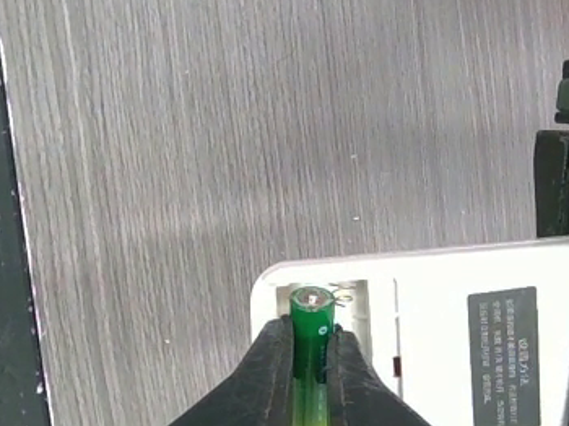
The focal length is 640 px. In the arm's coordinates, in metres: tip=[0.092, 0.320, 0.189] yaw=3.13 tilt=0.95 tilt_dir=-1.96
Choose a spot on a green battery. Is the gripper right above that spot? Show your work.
Green battery: at (312, 345)
Spot straight below the gripper: (147, 288)
Gap right in the image ≈ -0.007 m, ignoring height (the point only appears right of the landing spot because of the viewpoint)
Gap up in the image ≈ 0.001 m
Image right, in the arm's axes = (cos(yaw), sin(yaw)) = (cos(3.13), sin(3.13)) = (-1.000, 0.012)
Image up, in the arm's axes = (-sin(yaw), cos(yaw)) = (-0.012, -1.000)
Move = gap right · image right + gap up · image up = -0.007 · (-1.000, 0.012) + 0.001 · (-0.012, -1.000) = (0.007, -0.001) m
New position = tip + move = (0.092, 0.320) + (0.007, -0.001) = (0.099, 0.319) m
Length of the move = √(0.007² + (-0.001)²) = 0.007 m
Lined up (within 0.02 m)? 0.007 < 0.02, so yes
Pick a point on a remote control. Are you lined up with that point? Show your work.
Remote control: at (498, 358)
Spot straight below the gripper: (147, 288)
Gap right in the image ≈ 0.042 m
Gap up in the image ≈ -0.006 m
Image right, in the arm's axes = (cos(yaw), sin(yaw)) = (cos(3.13), sin(3.13)) = (-1.000, 0.012)
Image up, in the arm's axes = (-sin(yaw), cos(yaw)) = (-0.012, -1.000)
Move = gap right · image right + gap up · image up = 0.042 · (-1.000, 0.012) + (-0.006) · (-0.012, -1.000) = (-0.042, 0.007) m
New position = tip + move = (0.092, 0.320) + (-0.042, 0.007) = (0.050, 0.327) m
Length of the move = √((-0.042)² + 0.007²) = 0.043 m
Lined up (within 0.02 m)? 0.043 ≥ 0.02, so no
